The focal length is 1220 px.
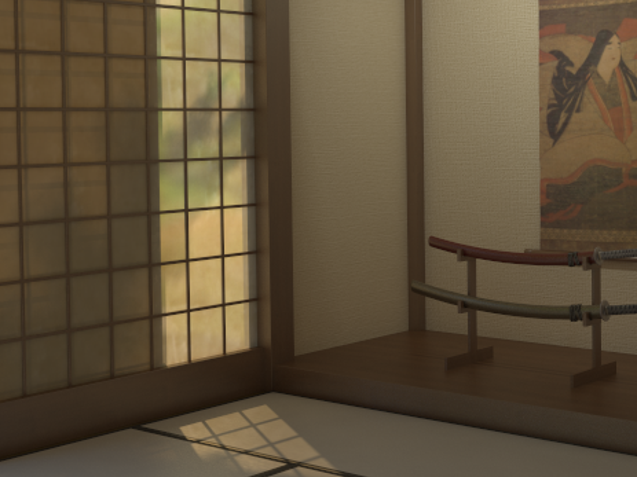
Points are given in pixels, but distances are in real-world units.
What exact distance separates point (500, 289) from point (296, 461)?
98.0 inches

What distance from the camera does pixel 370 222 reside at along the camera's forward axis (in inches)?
283

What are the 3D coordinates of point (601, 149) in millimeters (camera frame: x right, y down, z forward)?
(1522, -487, 6707)

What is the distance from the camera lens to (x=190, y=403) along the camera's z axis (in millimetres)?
6034

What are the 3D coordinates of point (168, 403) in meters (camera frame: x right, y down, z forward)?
(-0.73, 0.80, 5.91)

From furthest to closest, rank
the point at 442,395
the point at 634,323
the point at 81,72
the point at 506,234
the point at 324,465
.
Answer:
the point at 506,234, the point at 634,323, the point at 442,395, the point at 81,72, the point at 324,465

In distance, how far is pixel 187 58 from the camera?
19.5ft

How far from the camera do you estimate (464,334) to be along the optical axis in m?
7.36

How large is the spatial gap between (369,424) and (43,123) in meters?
2.03

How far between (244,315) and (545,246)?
5.88 ft

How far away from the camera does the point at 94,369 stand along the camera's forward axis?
5597mm

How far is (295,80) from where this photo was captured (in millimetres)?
6591

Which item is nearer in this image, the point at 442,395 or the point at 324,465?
the point at 324,465

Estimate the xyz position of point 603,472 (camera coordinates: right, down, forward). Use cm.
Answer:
(111, 91, 493)

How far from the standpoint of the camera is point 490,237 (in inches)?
284

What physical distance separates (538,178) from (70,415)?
9.93ft

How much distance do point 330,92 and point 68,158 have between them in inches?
75.5

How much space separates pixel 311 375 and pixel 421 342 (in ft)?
3.33

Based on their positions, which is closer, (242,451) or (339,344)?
(242,451)

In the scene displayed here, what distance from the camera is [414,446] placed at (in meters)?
5.31

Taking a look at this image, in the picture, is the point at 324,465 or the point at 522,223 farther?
the point at 522,223

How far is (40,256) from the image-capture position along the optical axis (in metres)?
5.32

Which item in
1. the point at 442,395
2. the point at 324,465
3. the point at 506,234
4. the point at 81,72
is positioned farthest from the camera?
the point at 506,234
